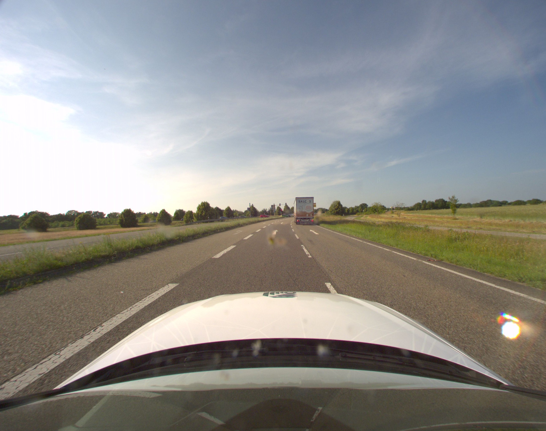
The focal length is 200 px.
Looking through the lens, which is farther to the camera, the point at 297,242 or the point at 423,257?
the point at 297,242

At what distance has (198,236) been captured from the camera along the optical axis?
14837mm

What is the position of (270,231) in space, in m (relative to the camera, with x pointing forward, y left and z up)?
(19.41, 0.56, -1.61)

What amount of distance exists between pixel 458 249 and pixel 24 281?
14.1 meters

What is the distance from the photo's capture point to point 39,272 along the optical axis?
17.3 feet

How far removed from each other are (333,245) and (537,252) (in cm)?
677

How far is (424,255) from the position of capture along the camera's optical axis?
736 cm

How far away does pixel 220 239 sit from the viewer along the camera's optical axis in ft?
43.9

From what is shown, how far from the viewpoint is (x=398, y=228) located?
17.1m

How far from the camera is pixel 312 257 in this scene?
731cm

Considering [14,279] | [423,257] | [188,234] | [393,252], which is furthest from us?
[188,234]

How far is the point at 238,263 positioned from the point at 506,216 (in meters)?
45.8

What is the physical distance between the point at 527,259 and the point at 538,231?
1446 centimetres

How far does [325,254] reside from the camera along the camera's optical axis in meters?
7.77

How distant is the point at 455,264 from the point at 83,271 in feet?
35.8

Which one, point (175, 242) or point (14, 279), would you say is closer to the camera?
point (14, 279)

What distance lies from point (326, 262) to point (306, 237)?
753 cm

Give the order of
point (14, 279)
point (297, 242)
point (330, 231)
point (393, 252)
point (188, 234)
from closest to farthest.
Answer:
point (14, 279)
point (393, 252)
point (297, 242)
point (188, 234)
point (330, 231)

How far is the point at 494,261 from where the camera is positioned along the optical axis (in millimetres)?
6093

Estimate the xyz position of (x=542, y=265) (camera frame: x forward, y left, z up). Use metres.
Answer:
(5.07, -6.58, -1.26)

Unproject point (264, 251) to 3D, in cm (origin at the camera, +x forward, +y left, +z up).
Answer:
(853, 54, -155)

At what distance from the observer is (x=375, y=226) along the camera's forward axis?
19552 mm

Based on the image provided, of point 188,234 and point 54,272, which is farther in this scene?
point 188,234
